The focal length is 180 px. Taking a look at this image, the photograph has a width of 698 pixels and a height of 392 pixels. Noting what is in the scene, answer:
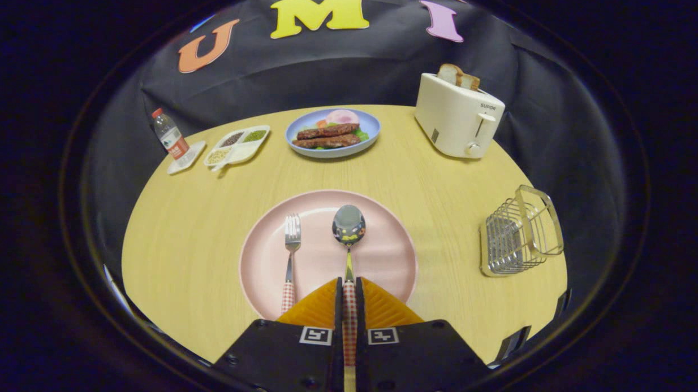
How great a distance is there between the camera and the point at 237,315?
142mm

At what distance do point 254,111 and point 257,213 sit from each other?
575mm

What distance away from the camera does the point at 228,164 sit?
35.2 cm

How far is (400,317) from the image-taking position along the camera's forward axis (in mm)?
76

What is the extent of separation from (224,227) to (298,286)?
163 millimetres

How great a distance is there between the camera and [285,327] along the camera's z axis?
59 mm

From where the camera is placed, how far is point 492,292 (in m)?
0.148

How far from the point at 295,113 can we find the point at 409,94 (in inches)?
16.92

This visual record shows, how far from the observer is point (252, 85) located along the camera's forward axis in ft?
1.560

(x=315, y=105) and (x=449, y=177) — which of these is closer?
(x=449, y=177)

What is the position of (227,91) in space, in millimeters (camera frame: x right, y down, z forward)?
(-481, -476, 463)

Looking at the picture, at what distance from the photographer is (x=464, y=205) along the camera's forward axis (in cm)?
25.5

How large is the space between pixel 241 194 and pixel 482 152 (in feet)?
1.602

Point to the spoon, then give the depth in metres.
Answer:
[349, 232], 0.183 metres

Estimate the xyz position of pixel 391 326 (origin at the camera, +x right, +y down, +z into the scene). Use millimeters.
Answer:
(21, 77, 68)

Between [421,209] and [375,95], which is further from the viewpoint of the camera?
[375,95]

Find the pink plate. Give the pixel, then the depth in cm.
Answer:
[323,260], 20.0 cm

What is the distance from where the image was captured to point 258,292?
0.519 feet

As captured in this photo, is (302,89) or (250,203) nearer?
(250,203)
